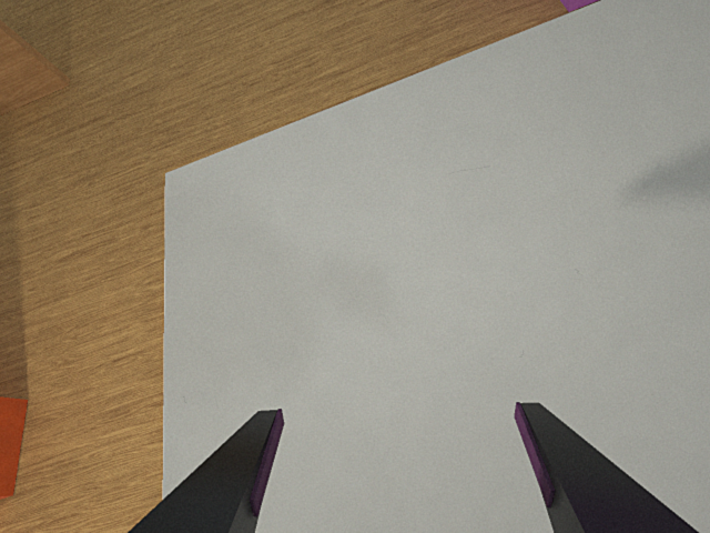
**Checking: how far is the surface at x=612, y=123 from my camera right now?**
20.2cm

**What is the depth value of the surface at x=194, y=359?**
22.9cm

**Find the depth of the surface at x=610, y=144.**
19.8cm

**From the camera, how far is the surface at x=108, y=157?**
183.6cm

**I want to know how far the surface at x=646, y=474 is from the camera.**
14.3cm

